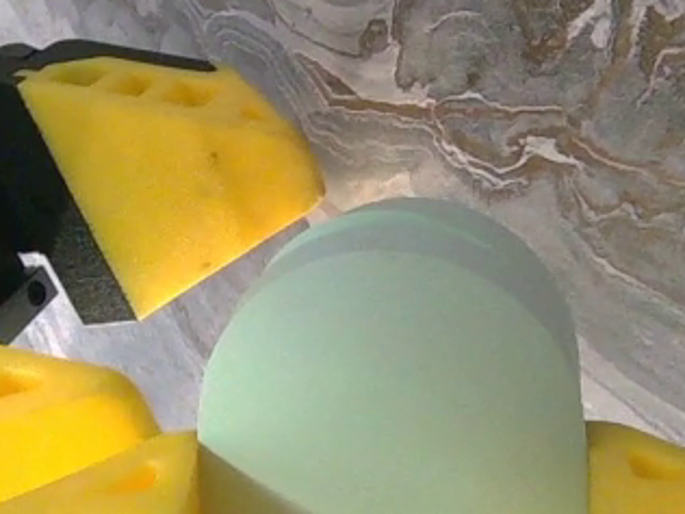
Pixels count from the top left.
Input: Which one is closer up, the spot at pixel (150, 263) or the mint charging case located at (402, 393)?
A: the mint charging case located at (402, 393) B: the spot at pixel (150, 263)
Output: A
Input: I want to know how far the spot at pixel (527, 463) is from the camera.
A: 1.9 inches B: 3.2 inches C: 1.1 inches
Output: B
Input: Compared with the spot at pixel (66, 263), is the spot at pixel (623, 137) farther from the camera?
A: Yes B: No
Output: B
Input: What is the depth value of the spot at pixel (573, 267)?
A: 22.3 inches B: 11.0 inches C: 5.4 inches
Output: C
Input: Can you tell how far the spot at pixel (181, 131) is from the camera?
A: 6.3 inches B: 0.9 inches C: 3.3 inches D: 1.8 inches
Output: A
